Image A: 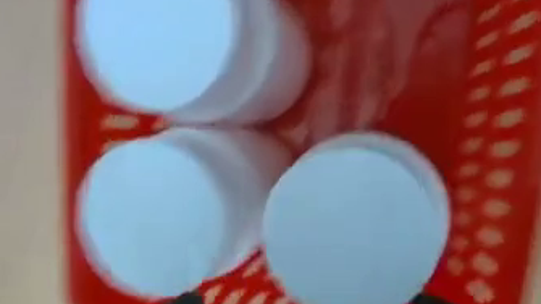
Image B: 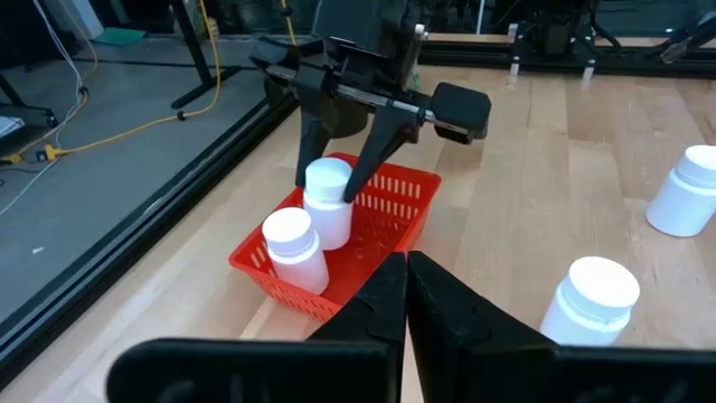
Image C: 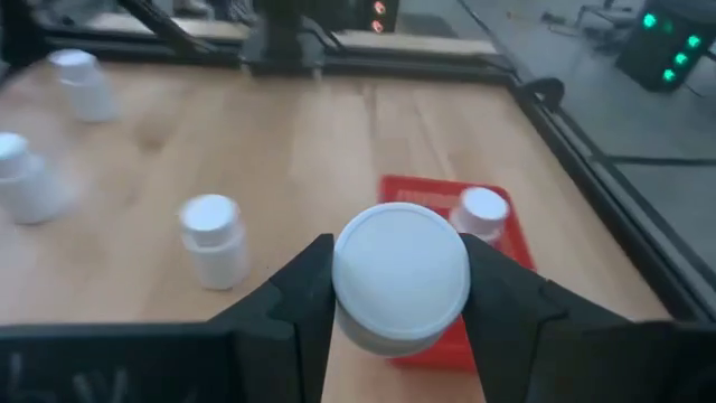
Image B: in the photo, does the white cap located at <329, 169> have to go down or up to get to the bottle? down
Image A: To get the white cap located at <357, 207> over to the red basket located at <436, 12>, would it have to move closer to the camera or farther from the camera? farther
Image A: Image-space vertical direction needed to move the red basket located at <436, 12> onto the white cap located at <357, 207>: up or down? down
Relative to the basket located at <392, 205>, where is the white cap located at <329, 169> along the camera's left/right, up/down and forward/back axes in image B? left by 5.3 cm / up by 2.7 cm / back by 6.9 cm
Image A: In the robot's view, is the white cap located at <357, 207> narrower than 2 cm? no
